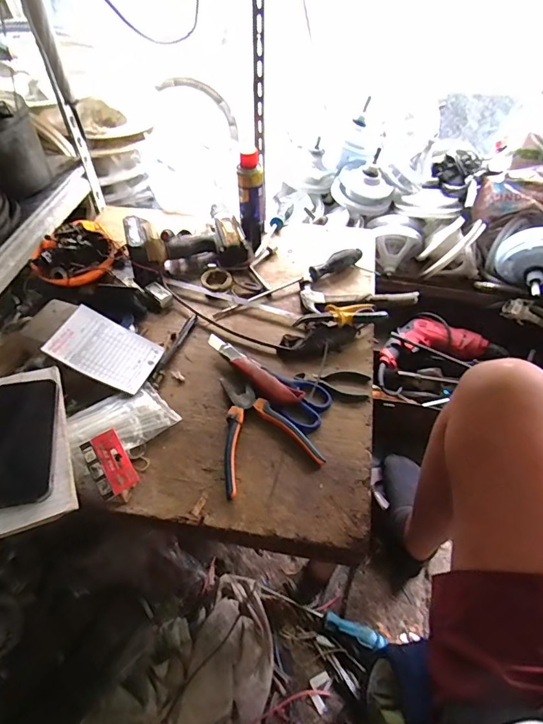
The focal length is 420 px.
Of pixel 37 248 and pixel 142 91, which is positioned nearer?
pixel 37 248

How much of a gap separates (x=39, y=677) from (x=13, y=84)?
112.8 centimetres

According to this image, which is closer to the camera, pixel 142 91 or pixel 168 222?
pixel 168 222

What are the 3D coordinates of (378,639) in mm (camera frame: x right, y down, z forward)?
(176, 455, 695)

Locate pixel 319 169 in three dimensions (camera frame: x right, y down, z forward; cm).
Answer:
(11.7, -46.5, 102.7)

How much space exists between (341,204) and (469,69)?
43.7cm

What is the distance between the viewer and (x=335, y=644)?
70.1 cm

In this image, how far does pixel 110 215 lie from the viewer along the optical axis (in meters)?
0.930

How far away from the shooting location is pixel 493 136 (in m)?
1.060

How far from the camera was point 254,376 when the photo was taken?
62.6 centimetres

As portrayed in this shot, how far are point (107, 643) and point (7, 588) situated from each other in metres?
0.190

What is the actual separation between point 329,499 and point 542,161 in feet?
2.750

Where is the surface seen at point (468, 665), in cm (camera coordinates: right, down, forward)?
(19.8, 30.4, 42.5)

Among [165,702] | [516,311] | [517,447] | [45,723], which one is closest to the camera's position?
[517,447]

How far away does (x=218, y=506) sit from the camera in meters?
0.531

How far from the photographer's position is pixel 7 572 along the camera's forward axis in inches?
27.35

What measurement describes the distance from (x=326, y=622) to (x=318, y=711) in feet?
0.389

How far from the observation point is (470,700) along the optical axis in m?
0.418

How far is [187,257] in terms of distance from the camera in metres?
0.847

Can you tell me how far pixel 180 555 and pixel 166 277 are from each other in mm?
513

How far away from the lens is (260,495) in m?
0.536

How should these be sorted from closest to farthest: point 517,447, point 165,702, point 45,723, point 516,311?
1. point 517,447
2. point 165,702
3. point 45,723
4. point 516,311

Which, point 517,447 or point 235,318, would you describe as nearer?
point 517,447
